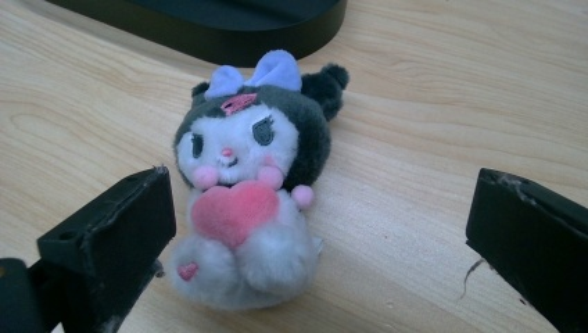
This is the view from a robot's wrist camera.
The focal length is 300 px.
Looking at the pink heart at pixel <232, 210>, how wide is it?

Approximately 2.8 centimeters

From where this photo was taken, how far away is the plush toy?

Approximately 12.1 centimeters

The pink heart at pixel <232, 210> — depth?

Approximately 10.5 centimeters

